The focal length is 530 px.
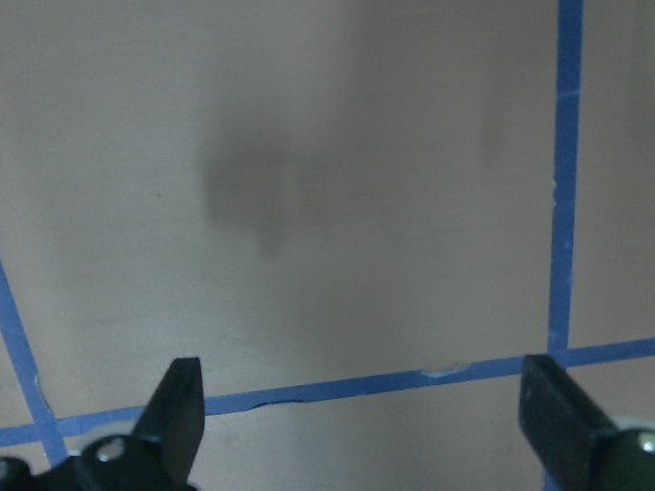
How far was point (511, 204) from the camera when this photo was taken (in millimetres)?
225

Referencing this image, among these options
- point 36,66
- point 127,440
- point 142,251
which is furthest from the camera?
point 142,251

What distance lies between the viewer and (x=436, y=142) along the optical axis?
215 mm

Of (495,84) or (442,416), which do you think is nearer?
(495,84)

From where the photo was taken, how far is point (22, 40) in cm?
19.2

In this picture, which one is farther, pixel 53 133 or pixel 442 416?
pixel 442 416

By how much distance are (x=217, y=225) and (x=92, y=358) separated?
0.276 feet

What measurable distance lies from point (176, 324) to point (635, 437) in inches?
7.09

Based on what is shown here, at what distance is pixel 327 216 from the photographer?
221 millimetres

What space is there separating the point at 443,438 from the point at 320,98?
17.2cm

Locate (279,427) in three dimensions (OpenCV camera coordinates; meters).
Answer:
(-0.023, 0.087, 0.253)

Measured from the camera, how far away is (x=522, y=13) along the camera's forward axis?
0.201 meters

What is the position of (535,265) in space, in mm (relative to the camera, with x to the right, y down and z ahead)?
(92, 9, 235)

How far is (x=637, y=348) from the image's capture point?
252 mm

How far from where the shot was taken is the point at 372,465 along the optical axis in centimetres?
26.3

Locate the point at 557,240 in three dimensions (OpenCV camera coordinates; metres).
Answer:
(0.100, -0.002, 0.232)

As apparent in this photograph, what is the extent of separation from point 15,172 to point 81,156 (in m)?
0.027

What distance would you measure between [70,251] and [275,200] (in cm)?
8.7

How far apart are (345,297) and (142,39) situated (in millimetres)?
131

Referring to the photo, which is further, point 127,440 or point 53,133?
point 53,133

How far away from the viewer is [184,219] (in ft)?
0.714

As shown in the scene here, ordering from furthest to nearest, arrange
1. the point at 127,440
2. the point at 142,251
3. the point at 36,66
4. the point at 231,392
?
1. the point at 231,392
2. the point at 142,251
3. the point at 36,66
4. the point at 127,440

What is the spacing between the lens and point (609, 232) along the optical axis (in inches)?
9.15
